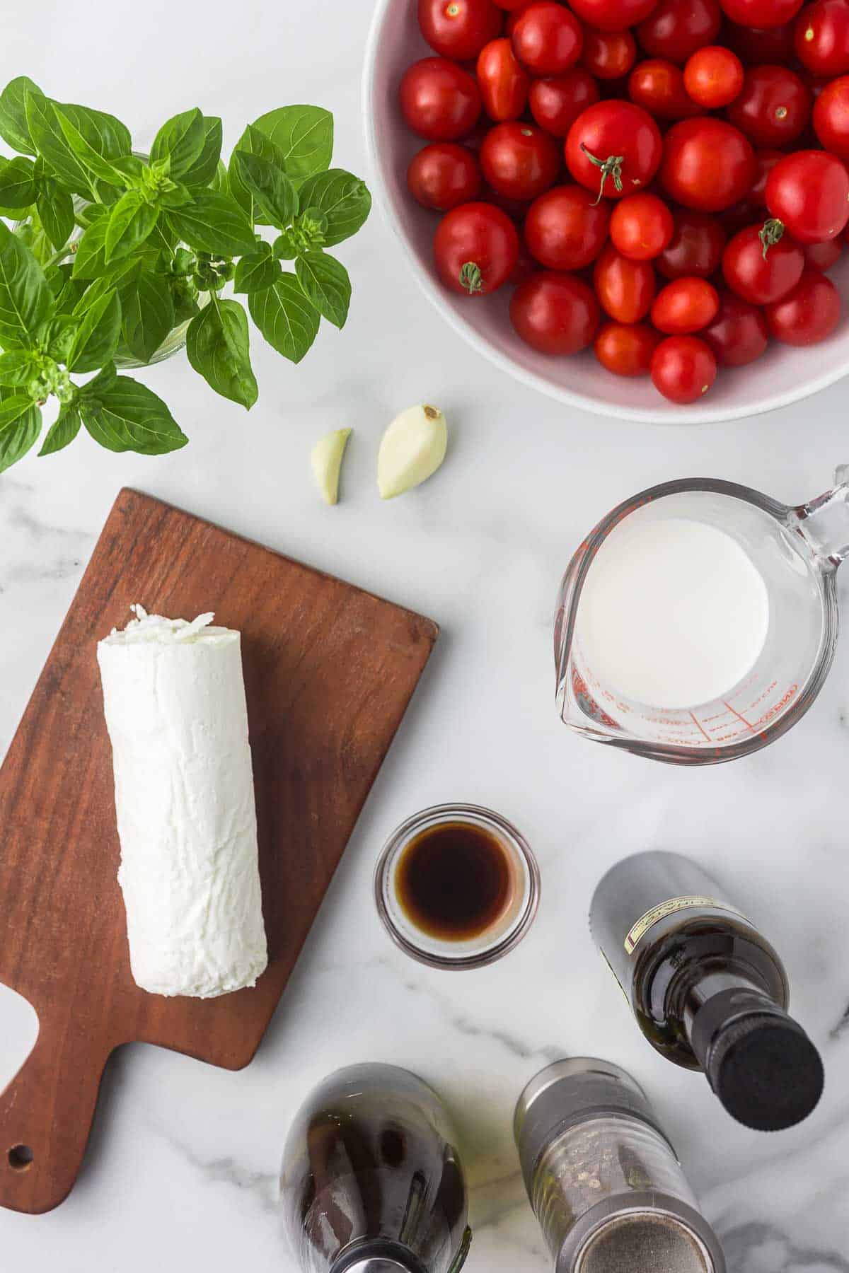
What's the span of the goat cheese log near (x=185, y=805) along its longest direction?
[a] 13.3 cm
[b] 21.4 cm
a

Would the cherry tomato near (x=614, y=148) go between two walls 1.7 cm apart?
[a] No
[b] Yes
a

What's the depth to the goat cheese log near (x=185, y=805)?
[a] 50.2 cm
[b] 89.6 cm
a

